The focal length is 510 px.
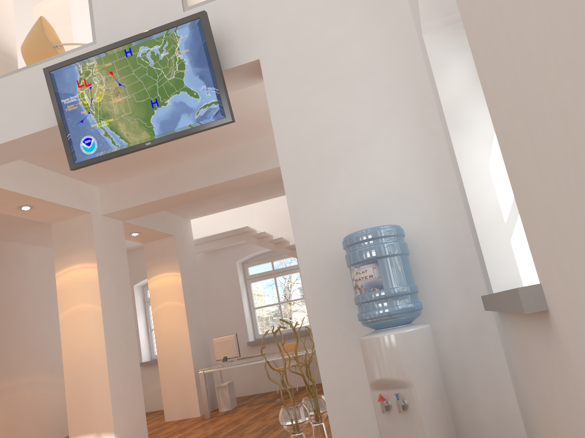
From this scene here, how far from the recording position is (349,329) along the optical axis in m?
3.25

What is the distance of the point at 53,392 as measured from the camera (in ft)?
28.8

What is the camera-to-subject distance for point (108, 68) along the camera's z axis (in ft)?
12.6

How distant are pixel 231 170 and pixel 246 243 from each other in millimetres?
4172

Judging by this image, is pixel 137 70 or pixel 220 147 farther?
pixel 220 147

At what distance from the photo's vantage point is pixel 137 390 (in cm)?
665

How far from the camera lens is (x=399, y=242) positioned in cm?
289

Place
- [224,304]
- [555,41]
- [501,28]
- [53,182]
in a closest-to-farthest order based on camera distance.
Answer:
[555,41], [501,28], [53,182], [224,304]

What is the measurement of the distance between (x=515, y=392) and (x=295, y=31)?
2.81 metres

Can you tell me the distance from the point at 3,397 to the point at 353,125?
733 cm

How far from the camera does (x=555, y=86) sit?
97cm

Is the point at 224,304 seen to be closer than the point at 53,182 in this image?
No

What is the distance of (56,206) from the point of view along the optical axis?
241 inches

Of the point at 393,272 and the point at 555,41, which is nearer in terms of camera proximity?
the point at 555,41

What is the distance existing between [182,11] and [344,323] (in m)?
2.72

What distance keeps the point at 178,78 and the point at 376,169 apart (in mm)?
1596

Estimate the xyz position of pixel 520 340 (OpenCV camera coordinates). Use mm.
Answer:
(999, 533, 2222)

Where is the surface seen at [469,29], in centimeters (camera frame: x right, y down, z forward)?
(57, -62, 164)

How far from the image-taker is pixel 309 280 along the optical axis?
11.1 feet

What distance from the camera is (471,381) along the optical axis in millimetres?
3010

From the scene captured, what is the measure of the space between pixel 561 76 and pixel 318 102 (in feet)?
8.93

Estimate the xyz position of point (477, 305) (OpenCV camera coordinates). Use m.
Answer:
(1.12, 0.52, 3.07)

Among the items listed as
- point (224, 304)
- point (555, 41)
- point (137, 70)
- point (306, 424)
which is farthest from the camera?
point (224, 304)
